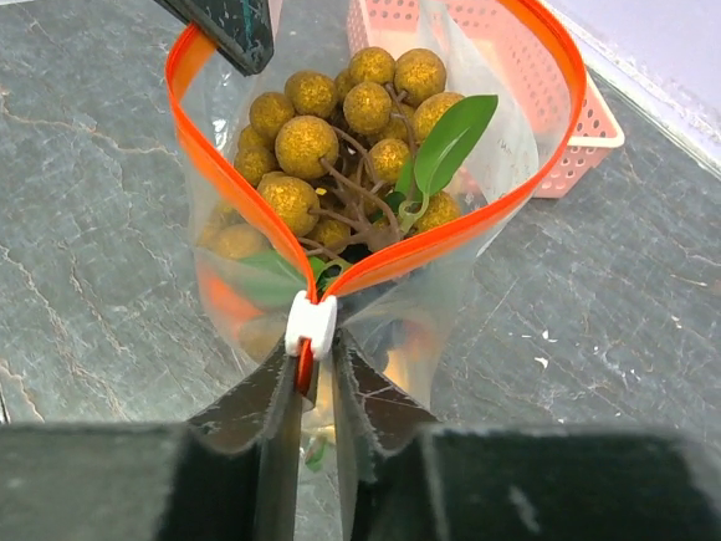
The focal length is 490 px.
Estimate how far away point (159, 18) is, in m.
0.548
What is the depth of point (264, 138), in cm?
21.6
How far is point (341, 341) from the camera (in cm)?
13.0
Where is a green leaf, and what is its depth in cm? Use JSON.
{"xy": [460, 128], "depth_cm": 16.9}
